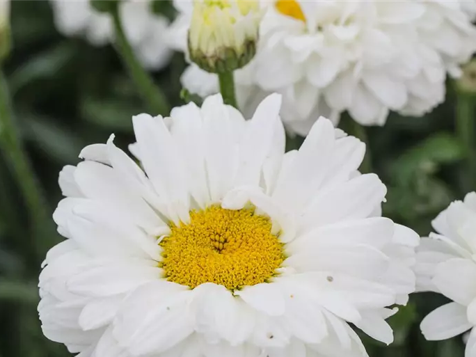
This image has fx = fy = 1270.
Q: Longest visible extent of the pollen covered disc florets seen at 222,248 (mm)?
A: 25mm.
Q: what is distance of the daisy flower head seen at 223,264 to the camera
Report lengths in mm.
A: 258mm.
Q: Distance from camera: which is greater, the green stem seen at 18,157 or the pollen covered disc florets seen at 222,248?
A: The green stem.
